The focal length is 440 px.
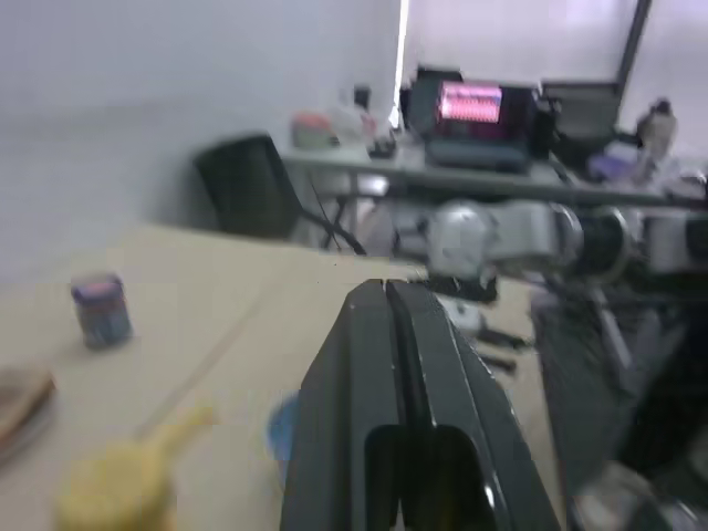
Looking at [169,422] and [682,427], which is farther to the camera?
[682,427]

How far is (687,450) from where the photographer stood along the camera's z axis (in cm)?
89.6

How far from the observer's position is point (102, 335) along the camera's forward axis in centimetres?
51.4

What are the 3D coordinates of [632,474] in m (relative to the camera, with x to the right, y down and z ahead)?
(0.571, 0.424, 0.878)

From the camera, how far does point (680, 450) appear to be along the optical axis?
0.899 meters

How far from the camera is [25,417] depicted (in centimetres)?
41.1

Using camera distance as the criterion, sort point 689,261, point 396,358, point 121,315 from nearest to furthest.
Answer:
1. point 396,358
2. point 689,261
3. point 121,315

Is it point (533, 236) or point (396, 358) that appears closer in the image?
point (396, 358)

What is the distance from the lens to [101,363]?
1.640 feet

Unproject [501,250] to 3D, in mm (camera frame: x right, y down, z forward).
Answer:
(125, -14, 366)

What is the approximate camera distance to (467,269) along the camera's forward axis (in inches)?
14.55

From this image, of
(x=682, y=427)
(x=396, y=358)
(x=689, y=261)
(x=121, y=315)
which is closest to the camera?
(x=396, y=358)

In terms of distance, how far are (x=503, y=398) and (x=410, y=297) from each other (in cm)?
2.4

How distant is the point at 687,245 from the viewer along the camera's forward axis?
355 millimetres

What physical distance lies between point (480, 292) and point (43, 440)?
41.5 cm

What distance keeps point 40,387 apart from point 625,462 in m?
1.068

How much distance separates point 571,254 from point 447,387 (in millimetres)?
348

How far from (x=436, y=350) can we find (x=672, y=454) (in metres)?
1.132

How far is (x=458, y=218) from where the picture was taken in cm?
36.8

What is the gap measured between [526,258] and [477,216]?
0.053m

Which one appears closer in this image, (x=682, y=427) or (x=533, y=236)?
(x=533, y=236)

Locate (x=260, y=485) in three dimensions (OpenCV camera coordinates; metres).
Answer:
(-0.077, 0.183, 0.362)

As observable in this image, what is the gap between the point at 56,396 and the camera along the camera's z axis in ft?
1.461
